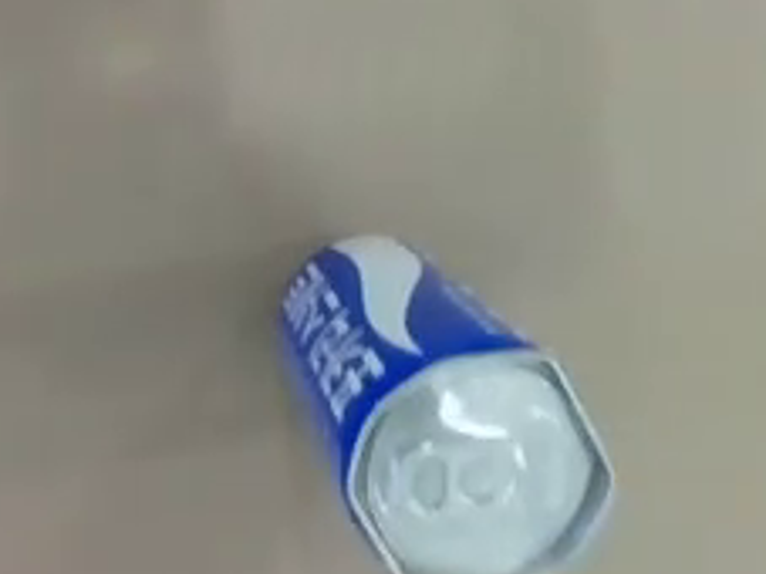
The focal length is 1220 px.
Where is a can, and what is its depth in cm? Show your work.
Pixel: (440, 427)
Edge pixels: (337, 467), (551, 360)
Size in pixels = √((551 - 337)² + (467 - 360)²) = 239 px
True size ≈ 4.5 cm
Distance = focal length · true size / size in pixels = 1220 · 4.5 / 239 = 23.0 cm
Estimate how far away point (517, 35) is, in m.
0.350
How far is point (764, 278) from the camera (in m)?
0.386
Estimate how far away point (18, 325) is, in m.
0.331
